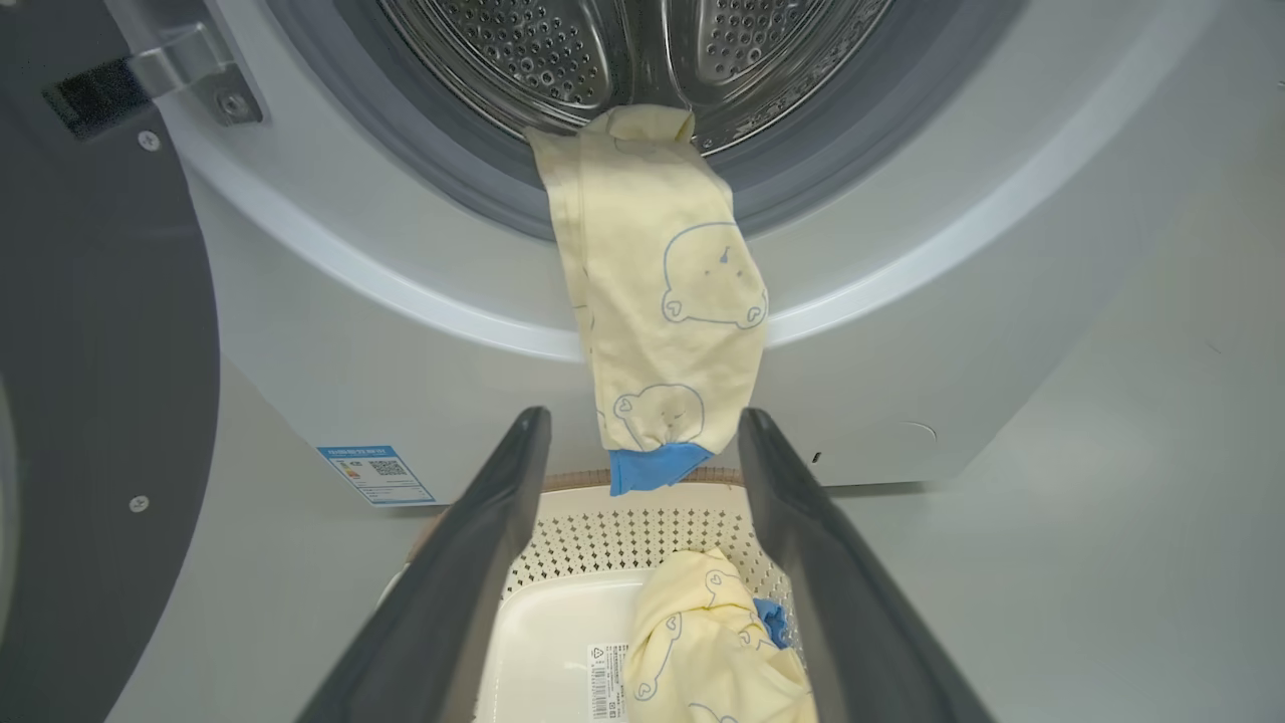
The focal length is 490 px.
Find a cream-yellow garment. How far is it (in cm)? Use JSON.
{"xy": [667, 289], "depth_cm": 26.1}
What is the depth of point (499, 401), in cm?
34.6
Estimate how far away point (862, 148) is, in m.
0.229
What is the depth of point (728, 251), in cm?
25.8
